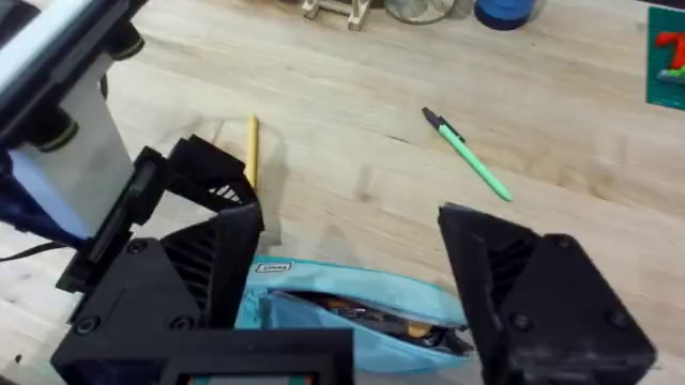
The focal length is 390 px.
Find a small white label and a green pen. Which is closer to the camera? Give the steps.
Small white label: pixel (264, 267), depth: about 36.4 cm
Green pen: pixel (447, 133), depth: about 45.5 cm
Depths: 36.4 < 45.5
Closer to the camera: small white label
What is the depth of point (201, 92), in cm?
50.5
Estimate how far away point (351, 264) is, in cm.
40.7
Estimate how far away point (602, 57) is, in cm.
49.8
